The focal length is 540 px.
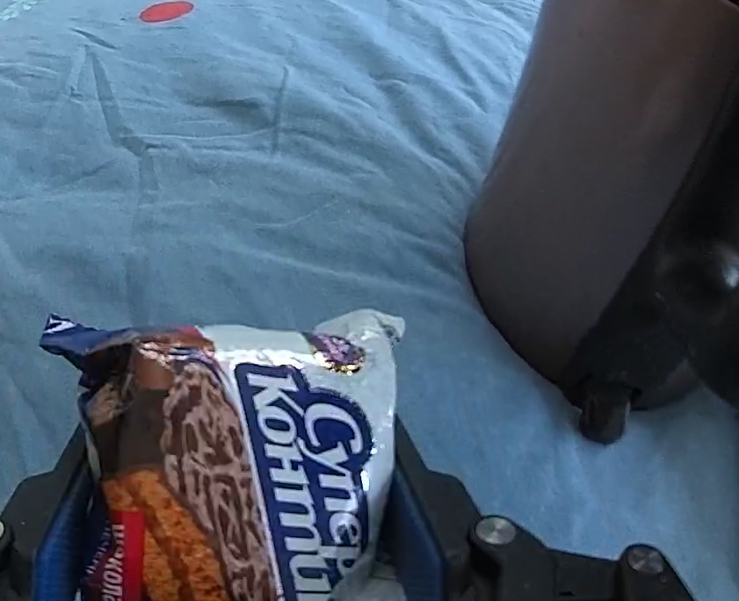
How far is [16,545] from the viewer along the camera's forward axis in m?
0.06

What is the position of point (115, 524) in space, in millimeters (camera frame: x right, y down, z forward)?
(-40, 38, 77)

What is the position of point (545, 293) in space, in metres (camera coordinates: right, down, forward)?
(0.068, -0.002, 0.200)

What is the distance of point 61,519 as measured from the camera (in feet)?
0.24

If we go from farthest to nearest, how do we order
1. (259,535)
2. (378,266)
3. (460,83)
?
(460,83)
(378,266)
(259,535)

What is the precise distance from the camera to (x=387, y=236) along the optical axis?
0.24m

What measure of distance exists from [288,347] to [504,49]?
0.36 meters

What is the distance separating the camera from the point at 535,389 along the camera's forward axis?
20.0 cm

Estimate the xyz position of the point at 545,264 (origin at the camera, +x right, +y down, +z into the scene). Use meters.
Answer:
(0.067, -0.013, 0.197)

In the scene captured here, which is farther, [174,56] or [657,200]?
[174,56]

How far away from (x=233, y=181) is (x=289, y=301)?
0.08 metres

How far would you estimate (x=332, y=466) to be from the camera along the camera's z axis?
9.3 centimetres

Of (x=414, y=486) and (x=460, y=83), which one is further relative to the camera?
(x=460, y=83)

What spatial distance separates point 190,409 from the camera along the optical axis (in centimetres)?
8.5

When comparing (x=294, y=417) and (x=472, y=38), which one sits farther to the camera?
(x=472, y=38)

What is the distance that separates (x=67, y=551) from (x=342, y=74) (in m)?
0.30

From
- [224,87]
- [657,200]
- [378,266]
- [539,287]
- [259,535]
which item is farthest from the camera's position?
[224,87]

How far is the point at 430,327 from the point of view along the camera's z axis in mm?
211

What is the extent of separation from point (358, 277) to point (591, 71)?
0.12 meters

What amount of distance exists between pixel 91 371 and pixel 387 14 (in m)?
0.38

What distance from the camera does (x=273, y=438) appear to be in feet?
0.29

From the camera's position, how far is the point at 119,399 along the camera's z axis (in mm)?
85

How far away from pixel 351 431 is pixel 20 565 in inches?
2.41
